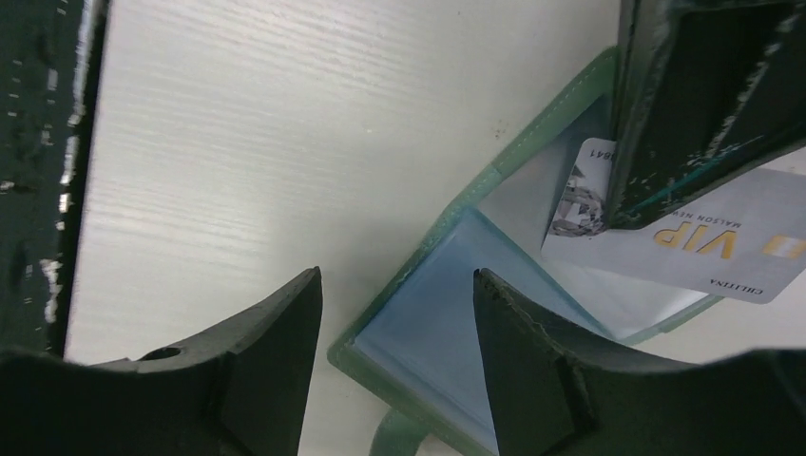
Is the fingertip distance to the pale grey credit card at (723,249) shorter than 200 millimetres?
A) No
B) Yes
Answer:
B) Yes
